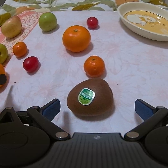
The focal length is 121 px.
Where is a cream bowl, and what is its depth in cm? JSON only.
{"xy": [150, 23], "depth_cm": 30.9}
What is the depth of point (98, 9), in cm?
66.9
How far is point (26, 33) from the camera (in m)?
0.312
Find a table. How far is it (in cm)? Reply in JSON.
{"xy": [151, 72], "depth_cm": 21.3}
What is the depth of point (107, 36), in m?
0.278
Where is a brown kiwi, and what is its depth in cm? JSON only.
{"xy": [90, 97], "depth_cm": 14.4}
